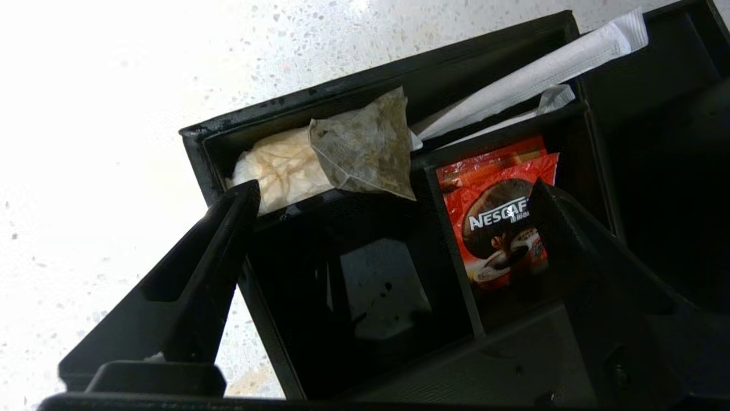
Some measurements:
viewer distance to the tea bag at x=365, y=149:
12.8 centimeters
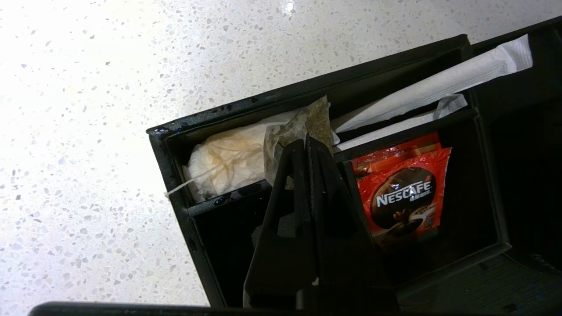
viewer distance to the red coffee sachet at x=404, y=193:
16.8 centimeters
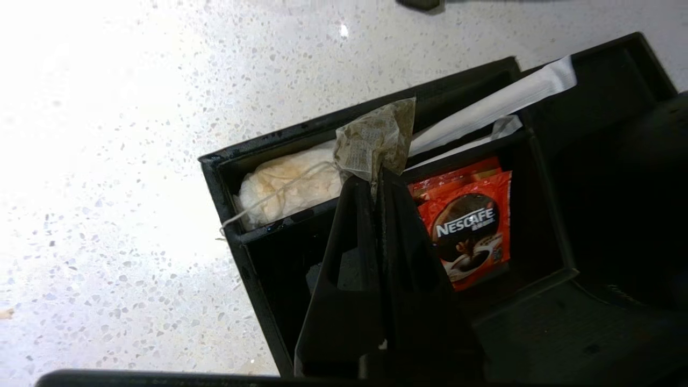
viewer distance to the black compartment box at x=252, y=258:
14.6 centimeters
